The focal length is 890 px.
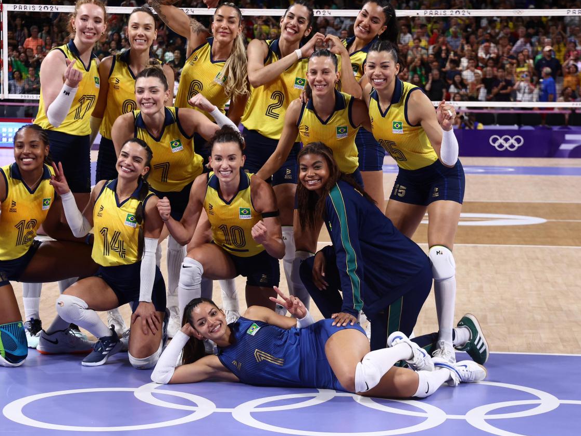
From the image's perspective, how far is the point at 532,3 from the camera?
2185 cm

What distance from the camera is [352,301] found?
460cm

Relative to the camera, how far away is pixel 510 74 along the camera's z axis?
1800cm

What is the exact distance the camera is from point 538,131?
18.7m

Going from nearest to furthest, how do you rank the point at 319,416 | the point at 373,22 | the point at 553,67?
the point at 319,416
the point at 373,22
the point at 553,67

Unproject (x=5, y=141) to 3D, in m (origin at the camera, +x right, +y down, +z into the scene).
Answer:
(-6.33, -1.69, 19.85)

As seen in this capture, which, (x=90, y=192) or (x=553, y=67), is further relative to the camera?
(x=553, y=67)

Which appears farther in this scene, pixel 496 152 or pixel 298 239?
pixel 496 152

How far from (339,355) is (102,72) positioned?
9.24 feet

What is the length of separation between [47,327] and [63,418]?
178 centimetres

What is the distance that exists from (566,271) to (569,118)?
12193 millimetres

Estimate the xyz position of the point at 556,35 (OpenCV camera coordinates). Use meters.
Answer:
(5.60, -3.84, 18.66)

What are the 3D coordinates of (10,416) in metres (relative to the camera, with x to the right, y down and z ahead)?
(-1.31, 0.92, 4.18)

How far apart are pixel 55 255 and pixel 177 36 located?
47.9ft

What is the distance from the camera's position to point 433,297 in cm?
687

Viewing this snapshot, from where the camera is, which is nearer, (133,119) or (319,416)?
(319,416)

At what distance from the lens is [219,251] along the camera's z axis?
545cm

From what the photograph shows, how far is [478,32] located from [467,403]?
1582 centimetres

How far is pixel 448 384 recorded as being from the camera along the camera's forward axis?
4.73m

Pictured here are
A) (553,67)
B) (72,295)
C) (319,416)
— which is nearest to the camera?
(319,416)

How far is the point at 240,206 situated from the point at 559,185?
9579 millimetres

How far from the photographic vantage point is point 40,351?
5.36m

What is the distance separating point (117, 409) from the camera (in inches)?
170
